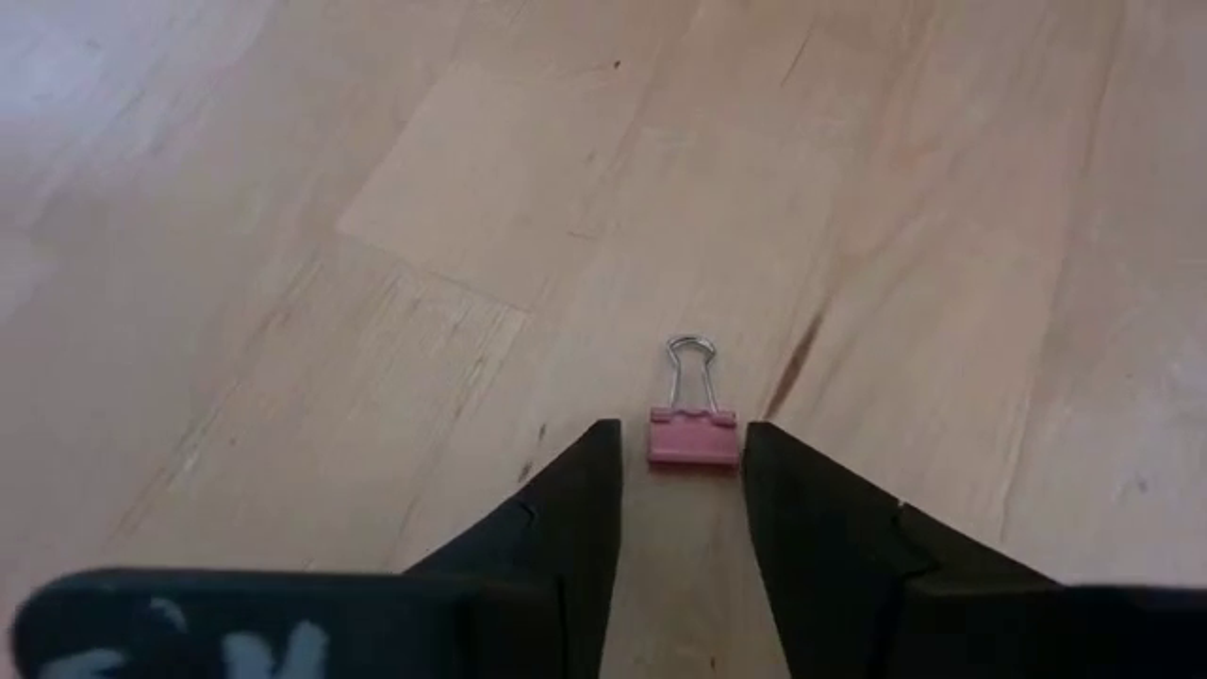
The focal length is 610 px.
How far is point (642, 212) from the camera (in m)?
0.125
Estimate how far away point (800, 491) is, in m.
0.078
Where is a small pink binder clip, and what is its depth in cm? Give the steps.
Position in the image: (693, 432)
Edge pixels: (692, 465), (699, 336)
Size in pixels = sqrt((699 - 692)^2 + (465 - 336)^2) = 129 px
Physical size ≈ 2.4 cm
Depth = focal length * physical size / size in pixels = 610 * 2.4 / 129 = 11.3 cm
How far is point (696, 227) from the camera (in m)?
0.124
